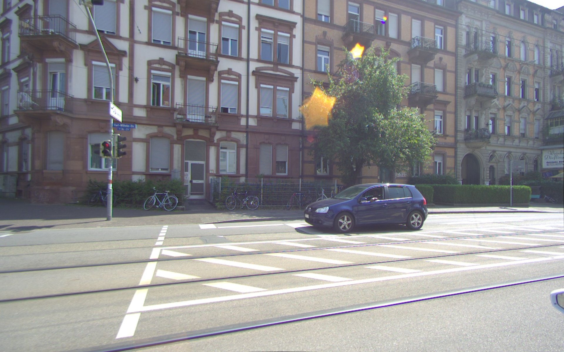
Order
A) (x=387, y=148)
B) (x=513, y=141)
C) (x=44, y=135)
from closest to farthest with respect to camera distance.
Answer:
(x=387, y=148) < (x=44, y=135) < (x=513, y=141)

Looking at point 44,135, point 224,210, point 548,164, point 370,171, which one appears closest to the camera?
point 224,210

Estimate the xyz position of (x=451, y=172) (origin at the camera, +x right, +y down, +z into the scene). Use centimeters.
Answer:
(1488, -45, 2566)

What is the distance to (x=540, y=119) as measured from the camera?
1182 inches

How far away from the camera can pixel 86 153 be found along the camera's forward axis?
51.9 feet

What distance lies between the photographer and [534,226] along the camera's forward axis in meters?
10.1

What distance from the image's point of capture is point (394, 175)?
2344 cm

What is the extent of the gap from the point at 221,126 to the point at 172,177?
5131mm

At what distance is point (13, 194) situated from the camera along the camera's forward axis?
1864cm

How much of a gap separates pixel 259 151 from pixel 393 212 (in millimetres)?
11760

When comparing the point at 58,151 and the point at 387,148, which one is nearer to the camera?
the point at 387,148

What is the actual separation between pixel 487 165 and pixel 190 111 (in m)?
27.3

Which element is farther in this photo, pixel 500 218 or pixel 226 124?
pixel 226 124

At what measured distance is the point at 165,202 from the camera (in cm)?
1363

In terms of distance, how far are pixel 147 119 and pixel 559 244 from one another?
18335mm

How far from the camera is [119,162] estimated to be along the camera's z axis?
16247 millimetres

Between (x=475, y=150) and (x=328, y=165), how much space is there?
50.0ft

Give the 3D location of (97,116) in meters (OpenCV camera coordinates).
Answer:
(-10.13, -3.20, 15.75)

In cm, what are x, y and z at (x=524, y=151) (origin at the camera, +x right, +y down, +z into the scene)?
(2435, -256, 2929)

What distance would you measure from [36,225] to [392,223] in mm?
11987

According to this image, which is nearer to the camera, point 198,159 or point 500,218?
point 500,218

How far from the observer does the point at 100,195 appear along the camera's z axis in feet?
47.9

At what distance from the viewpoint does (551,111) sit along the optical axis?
29.6 meters
